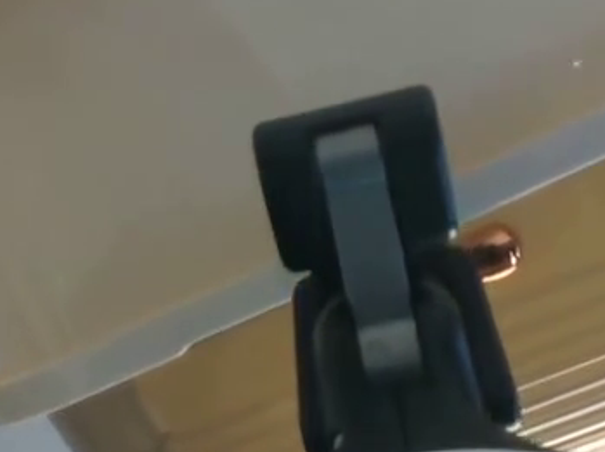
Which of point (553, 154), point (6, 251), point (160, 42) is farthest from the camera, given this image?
point (6, 251)

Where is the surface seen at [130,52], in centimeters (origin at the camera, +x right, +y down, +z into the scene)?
(-4.8, -4.8, 29.5)

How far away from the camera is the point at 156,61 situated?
29.3cm

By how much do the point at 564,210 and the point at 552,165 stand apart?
0.019 meters

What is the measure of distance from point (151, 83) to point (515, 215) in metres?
0.105

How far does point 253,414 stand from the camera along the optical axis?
313 millimetres

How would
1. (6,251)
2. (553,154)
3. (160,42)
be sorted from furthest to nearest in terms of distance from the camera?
(6,251)
(160,42)
(553,154)

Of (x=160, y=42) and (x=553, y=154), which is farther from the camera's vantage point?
(x=160, y=42)

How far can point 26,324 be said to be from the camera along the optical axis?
1.031 feet

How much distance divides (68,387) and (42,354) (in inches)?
0.56

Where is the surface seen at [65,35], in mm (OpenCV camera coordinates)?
(-67, -54, 300)

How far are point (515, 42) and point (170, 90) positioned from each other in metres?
0.092

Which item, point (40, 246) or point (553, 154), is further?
point (40, 246)

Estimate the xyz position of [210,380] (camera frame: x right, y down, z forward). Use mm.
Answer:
(-27, 46, 311)

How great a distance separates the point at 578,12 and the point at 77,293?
0.154 meters

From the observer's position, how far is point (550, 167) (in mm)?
269

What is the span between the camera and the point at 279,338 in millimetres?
305

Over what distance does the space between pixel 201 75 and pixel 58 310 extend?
0.269 feet

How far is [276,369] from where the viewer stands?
0.308 meters

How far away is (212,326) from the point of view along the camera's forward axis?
29.2 cm

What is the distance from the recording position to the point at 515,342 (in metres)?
0.300

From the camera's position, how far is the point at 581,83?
0.877ft
